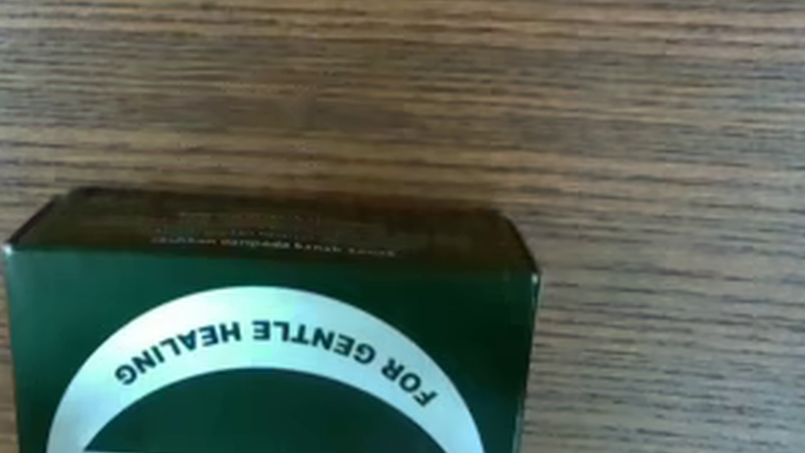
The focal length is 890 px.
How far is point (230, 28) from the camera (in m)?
0.125
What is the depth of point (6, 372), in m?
0.140
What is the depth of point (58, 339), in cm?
10.8
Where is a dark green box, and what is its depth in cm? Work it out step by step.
Pixel: (271, 345)
Edges: (21, 429), (517, 435)
Apparent span = √((517 − 21)² + (435 − 429)²) = 496 px
Real span ≈ 6.2 cm
Distance = focal length × real span ÷ apparent span = 890 × 6.2 ÷ 496 = 11.1 cm
